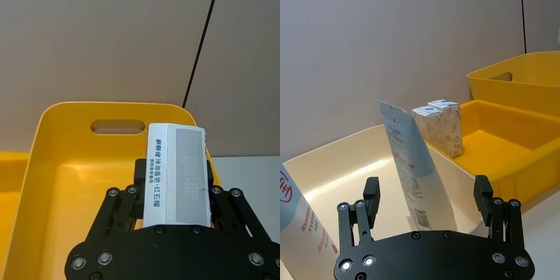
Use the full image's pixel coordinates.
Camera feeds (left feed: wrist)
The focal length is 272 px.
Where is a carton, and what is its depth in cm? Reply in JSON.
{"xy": [175, 149], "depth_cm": 15.0}
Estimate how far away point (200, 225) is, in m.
0.122
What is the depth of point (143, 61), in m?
0.342
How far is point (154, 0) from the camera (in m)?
0.293
